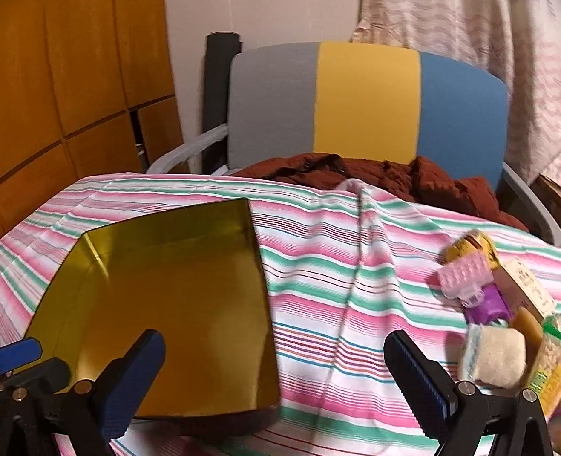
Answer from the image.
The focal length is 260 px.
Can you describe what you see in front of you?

A striped cloth covers a surface holding an open gold container and a pile of small items, with a dark red garment and a grey, yellow and blue chair back behind.

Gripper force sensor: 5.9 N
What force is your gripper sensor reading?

5.9 N

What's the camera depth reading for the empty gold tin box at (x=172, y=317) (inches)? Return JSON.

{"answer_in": 10.1}

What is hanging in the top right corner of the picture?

A patterned curtain

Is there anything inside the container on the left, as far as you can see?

No, it looks empty.

